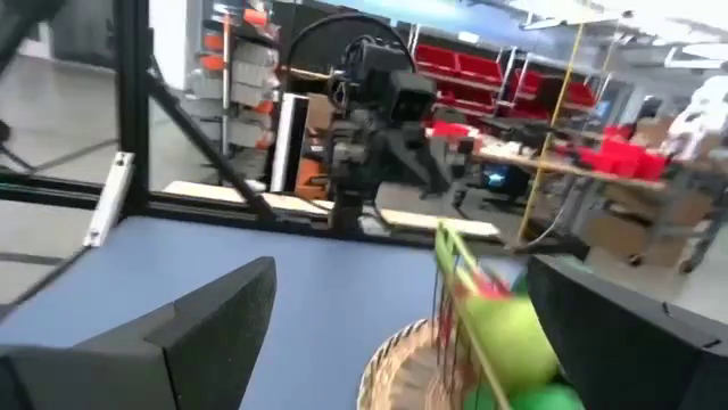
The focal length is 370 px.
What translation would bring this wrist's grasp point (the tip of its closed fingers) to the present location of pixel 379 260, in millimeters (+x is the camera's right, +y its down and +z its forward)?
(14, 72, 510)

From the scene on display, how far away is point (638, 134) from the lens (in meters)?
2.896

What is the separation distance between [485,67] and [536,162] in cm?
180.9

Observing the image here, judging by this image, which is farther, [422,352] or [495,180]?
[495,180]

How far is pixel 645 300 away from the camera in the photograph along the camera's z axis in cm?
7.3

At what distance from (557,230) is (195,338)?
300.7 cm

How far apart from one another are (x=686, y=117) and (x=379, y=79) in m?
2.883

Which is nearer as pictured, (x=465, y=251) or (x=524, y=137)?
(x=465, y=251)

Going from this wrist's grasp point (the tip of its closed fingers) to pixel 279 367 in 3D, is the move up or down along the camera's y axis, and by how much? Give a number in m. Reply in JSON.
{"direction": "down", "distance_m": 0.145}

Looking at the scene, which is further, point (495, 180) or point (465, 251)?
point (495, 180)

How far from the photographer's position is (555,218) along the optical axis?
2.927 meters

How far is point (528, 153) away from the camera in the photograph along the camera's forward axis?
95.35 inches

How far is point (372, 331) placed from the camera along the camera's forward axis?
1.467 ft

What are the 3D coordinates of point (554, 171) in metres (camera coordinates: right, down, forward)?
(1.190, -0.217, 2.302)

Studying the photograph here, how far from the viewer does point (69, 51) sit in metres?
3.635

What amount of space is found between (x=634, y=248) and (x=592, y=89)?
2.123 meters

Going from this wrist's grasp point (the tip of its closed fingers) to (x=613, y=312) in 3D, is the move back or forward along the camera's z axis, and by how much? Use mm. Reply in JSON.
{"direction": "back", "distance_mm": 36}

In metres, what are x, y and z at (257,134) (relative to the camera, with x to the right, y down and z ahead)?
(-0.823, -0.545, 2.828)

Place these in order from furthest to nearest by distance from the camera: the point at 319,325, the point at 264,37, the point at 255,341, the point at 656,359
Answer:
the point at 264,37, the point at 319,325, the point at 255,341, the point at 656,359

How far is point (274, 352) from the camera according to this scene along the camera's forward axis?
391mm

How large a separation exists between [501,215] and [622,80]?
2.338 metres

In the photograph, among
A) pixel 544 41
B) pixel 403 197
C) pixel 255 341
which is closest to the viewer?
pixel 255 341

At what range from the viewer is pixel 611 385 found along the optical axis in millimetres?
74

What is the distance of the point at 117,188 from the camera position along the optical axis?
21.16 inches

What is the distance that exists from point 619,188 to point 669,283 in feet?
2.487

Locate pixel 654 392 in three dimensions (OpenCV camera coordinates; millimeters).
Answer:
(51, 33, 64)

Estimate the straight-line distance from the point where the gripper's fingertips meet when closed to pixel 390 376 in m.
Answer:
0.309
